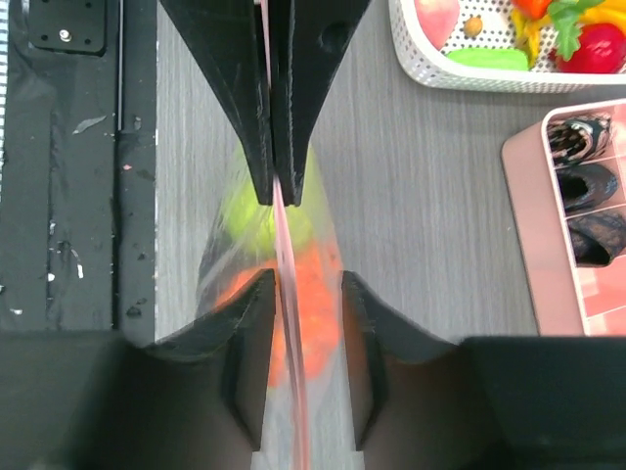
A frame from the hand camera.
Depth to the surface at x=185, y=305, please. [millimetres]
409 mm
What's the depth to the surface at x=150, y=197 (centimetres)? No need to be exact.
42 cm
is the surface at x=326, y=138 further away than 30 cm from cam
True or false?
true
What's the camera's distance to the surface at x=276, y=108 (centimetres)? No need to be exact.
11 cm
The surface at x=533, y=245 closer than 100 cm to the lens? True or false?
true
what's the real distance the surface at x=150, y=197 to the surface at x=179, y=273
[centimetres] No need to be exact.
9 cm
